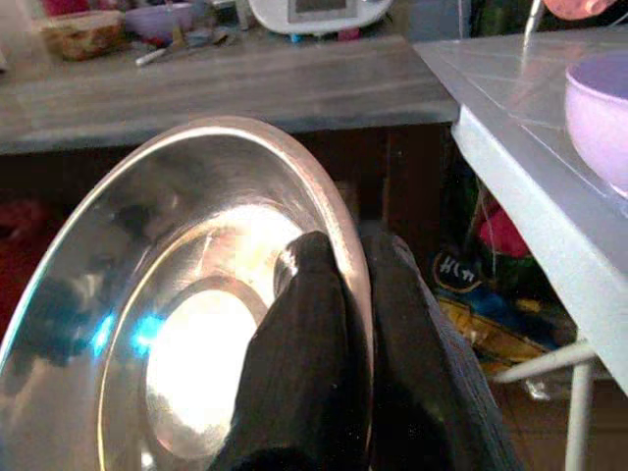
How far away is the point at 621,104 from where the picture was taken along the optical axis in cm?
17.3

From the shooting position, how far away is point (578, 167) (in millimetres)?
253

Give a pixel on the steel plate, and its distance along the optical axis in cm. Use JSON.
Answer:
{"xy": [148, 335], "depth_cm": 16.5}

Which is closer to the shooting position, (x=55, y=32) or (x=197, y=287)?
(x=197, y=287)

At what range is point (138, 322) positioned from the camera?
168mm

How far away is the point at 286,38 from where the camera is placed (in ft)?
2.503

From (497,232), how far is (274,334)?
0.864 meters

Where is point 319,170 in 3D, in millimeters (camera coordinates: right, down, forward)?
(1, -15, 98)

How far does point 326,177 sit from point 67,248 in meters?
0.123

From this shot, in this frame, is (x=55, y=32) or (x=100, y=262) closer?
(x=100, y=262)

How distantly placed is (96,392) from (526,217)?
24.8cm

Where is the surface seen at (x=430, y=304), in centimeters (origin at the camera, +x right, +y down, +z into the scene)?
(2.0, 1.3, 6.9)

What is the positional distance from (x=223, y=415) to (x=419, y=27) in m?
0.886

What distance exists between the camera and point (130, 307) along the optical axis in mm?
171

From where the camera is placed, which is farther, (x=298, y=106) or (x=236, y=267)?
(x=298, y=106)

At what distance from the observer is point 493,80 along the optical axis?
16.38 inches

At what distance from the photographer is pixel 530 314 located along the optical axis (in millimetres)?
751

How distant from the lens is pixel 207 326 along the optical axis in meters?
0.150
